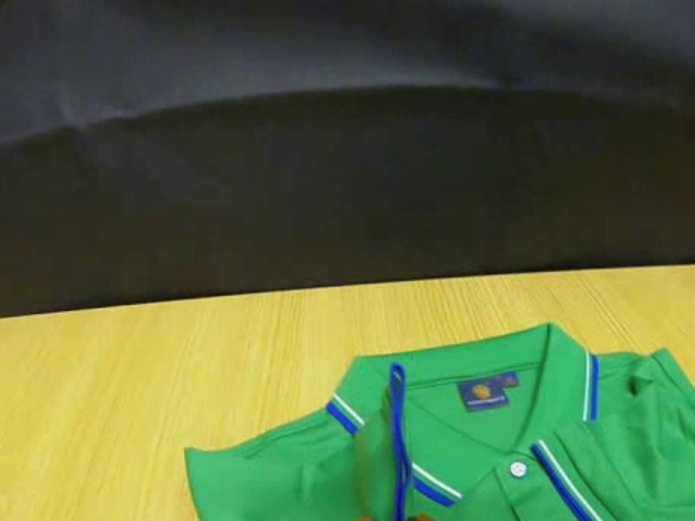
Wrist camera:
range to pixel <401, 237> - 385 mm
camera range to pixel <611, 201> - 375 mm
pixel <525, 381> distance to camera - 272 mm
less depth (pixel <18, 257> vs pixel <437, 493>) - Pixel <437, 493>
